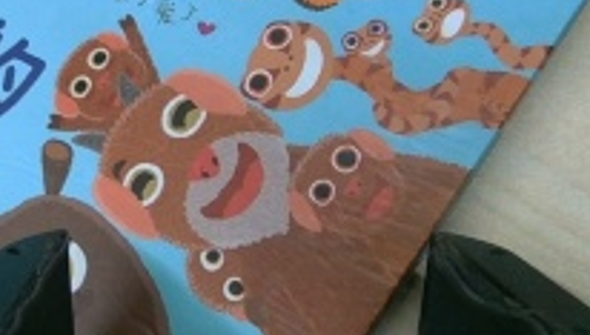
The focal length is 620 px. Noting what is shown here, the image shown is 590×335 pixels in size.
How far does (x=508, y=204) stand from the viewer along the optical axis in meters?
0.117

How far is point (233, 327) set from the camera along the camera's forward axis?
9.3 cm

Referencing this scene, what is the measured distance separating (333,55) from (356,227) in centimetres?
2.9

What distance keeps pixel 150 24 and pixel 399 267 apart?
0.061m

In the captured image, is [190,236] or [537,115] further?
[537,115]

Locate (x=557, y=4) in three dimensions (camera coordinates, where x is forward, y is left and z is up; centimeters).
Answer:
(10.5, -3.9, 2.4)

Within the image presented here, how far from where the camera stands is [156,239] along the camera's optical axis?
0.098 metres

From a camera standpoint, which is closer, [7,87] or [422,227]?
[422,227]

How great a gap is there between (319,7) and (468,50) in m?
0.025

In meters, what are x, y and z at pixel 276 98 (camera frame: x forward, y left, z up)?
(0.104, 0.003, 0.011)

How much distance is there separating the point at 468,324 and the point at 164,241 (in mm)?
47

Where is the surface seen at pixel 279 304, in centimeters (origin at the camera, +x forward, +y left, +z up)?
(9.3, 0.2, -2.1)

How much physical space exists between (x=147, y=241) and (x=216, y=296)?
15mm

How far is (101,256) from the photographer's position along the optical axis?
98 millimetres

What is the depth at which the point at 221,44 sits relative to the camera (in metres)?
0.109

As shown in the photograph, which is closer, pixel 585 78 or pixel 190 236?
pixel 190 236

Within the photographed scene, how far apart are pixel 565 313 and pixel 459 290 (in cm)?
1.3

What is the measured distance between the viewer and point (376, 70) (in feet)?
0.341

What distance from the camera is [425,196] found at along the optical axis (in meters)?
0.094

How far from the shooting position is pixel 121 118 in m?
0.106

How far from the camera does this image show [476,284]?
0.258 ft
